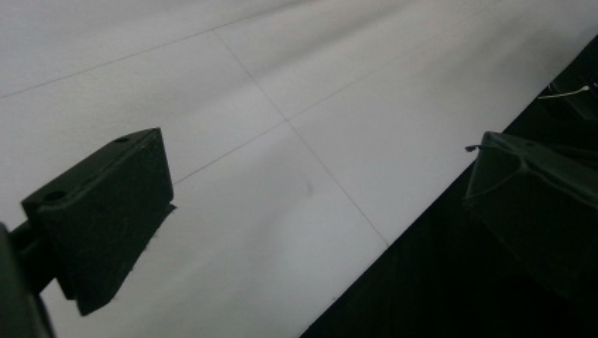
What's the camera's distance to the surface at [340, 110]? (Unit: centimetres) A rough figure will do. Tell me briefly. The surface at [340, 110] sits about 23 centimetres away.
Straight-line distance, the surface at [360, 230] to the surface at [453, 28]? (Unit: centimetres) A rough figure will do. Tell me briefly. ~25 centimetres
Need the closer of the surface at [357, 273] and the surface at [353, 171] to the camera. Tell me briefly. The surface at [357, 273], I think.
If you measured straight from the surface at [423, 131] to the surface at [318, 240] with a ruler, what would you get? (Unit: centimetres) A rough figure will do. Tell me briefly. Somewhere around 13 centimetres.
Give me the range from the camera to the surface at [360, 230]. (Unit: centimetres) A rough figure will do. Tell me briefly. Approximately 19 centimetres.
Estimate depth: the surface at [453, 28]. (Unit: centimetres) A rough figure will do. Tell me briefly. About 32 centimetres from the camera.
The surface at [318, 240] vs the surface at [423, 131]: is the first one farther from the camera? No.
